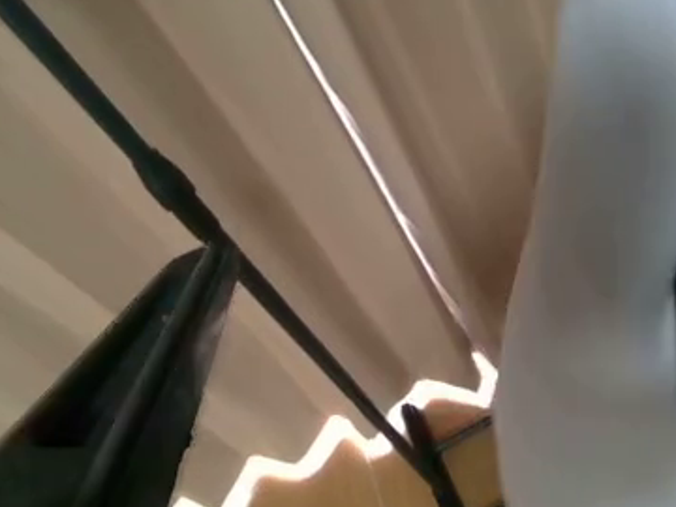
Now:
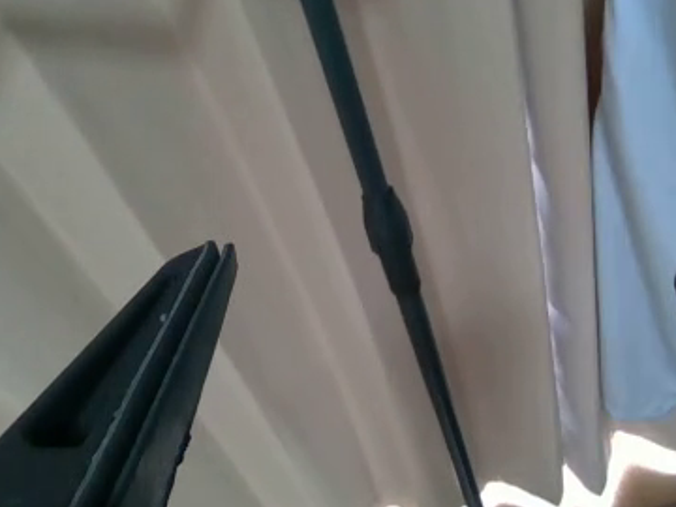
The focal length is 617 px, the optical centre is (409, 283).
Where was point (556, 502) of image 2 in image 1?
[475, 389]
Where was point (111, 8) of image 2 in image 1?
out of view
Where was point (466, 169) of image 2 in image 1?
[278, 109]
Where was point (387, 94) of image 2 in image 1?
[183, 55]
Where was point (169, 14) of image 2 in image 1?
out of view
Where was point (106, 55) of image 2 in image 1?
out of view
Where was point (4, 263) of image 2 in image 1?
out of view
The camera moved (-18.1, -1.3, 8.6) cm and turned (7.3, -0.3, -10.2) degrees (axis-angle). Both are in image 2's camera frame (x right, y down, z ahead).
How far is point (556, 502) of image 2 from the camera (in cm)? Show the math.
In image 1: (475, 389)
Lens distortion: small
Without the rotation = (475, 389) rotated by (-7.3, 0.3, 10.2) degrees = (453, 483)
Parallax in x = 453 - 556 = -103 px
Pixels from centre = 453 - 409 = 44 px
Depth = (focal length * move right - pixels from centre * move ahead) / parallax = (617 * (-18.1) - 44 * 8.6) / (-103) = (-11167.7 - 378.4) / (-103) = -11546.1 / (-103) = 112.1 cm
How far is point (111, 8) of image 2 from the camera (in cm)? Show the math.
In image 1: out of view, so can't triangulate
Estimated depth ≈ 49.9 cm
